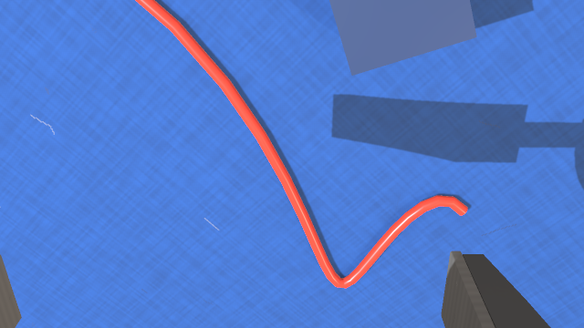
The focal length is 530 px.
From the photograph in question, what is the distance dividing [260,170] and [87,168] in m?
0.078

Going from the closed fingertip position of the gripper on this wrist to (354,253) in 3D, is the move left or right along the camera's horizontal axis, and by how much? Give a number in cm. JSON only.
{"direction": "right", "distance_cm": 4.3}

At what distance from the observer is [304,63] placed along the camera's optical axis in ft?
0.690

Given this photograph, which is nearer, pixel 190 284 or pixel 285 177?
pixel 285 177

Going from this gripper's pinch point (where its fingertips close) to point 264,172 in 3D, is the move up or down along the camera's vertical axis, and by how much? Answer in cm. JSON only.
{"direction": "up", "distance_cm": 2.2}

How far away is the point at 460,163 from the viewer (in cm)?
22.5

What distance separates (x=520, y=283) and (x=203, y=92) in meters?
0.171

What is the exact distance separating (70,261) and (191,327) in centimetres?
6.8

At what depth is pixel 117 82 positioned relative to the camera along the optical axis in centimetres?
21.8

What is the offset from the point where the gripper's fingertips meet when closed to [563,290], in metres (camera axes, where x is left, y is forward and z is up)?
(-0.141, 0.136, -0.034)

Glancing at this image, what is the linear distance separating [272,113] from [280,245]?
65mm

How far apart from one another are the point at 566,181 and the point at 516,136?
0.032m

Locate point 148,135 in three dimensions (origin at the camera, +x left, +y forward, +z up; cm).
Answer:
(6.2, 22.8, 1.2)

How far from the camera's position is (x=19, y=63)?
0.217 meters

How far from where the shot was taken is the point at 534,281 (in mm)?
248

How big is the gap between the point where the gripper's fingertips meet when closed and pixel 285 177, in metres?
0.116

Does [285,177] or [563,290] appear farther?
[563,290]

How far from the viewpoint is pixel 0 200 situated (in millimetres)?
246

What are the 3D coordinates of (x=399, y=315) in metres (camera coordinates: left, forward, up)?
(-0.053, 0.261, -0.075)

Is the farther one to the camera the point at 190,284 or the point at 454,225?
the point at 190,284

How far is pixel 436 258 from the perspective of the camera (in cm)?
24.6

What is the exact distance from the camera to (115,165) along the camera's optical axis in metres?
0.235

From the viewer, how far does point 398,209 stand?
236 millimetres

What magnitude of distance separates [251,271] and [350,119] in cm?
9.0

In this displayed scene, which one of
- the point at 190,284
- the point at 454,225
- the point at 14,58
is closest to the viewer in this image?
the point at 14,58

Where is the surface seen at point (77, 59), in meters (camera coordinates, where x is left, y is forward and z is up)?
(0.087, 0.215, 0.042)

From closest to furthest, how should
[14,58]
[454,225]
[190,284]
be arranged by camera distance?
1. [14,58]
2. [454,225]
3. [190,284]
